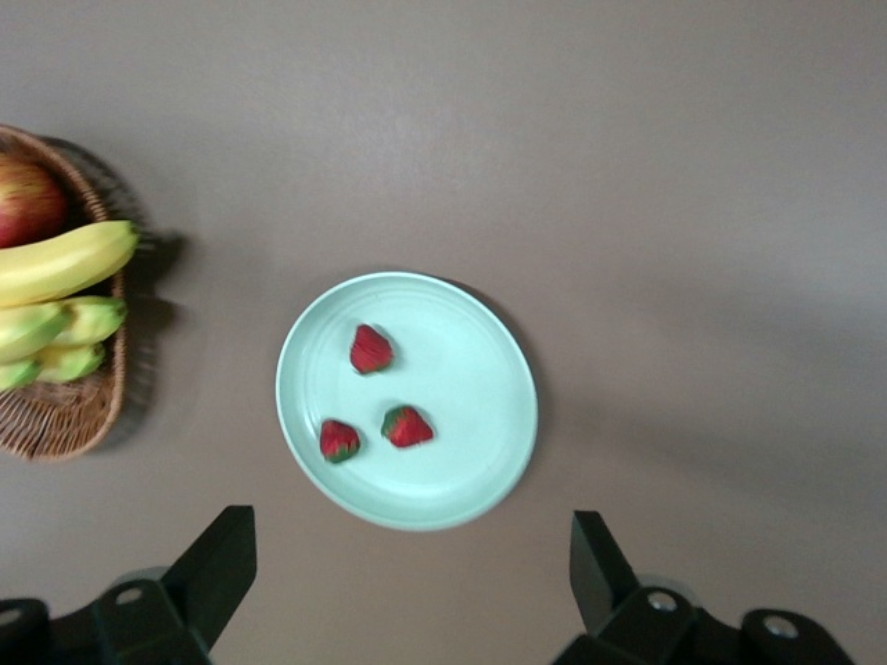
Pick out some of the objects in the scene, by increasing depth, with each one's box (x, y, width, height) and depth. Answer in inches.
- yellow banana: [0, 220, 139, 88]; 14.4 in
- yellow banana: [0, 302, 71, 61]; 14.5 in
- red apple: [0, 154, 67, 94]; 15.2 in
- yellow banana: [51, 295, 75, 51]; 15.4 in
- red strawberry: [351, 324, 43, 50]; 15.5 in
- yellow banana: [0, 357, 42, 34]; 15.6 in
- red strawberry: [381, 406, 53, 41]; 15.7 in
- turquoise plate: [276, 273, 262, 258]; 15.7 in
- yellow banana: [35, 344, 69, 38]; 16.2 in
- red strawberry: [320, 420, 40, 43]; 16.4 in
- brown wicker basket: [0, 125, 126, 336]; 19.0 in

